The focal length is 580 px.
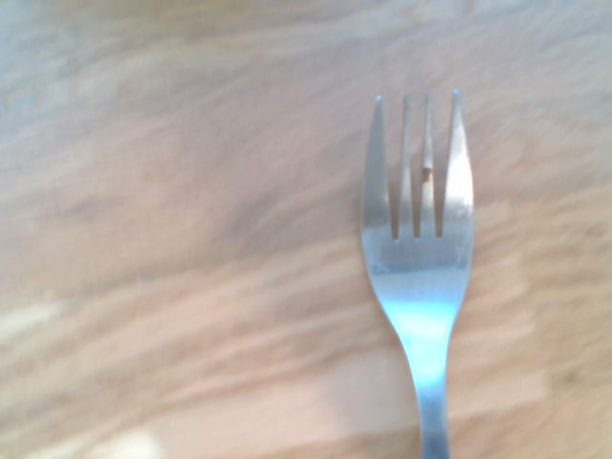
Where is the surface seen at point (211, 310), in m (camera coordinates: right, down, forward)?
(-0.025, 0.023, 0.153)

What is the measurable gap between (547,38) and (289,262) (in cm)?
9.0

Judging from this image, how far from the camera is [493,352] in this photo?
0.153m

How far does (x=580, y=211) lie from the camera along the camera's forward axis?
15.4 cm

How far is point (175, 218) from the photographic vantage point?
153 millimetres

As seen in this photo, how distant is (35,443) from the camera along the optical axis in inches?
5.99

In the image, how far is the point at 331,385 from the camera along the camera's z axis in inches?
6.02

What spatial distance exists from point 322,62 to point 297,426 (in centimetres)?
9.6

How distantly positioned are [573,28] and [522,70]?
0.057 feet

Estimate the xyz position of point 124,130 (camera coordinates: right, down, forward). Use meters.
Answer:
(-0.048, -0.025, 0.153)

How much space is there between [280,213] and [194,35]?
0.052 meters

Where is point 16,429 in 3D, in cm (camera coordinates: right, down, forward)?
(-7.6, 5.4, 15.2)

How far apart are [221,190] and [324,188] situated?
2.7cm

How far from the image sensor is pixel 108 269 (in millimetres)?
153

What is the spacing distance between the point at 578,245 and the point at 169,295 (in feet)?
0.354

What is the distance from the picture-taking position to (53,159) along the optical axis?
15.3 cm

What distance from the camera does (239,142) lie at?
0.154 metres

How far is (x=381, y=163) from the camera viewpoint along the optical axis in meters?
0.153
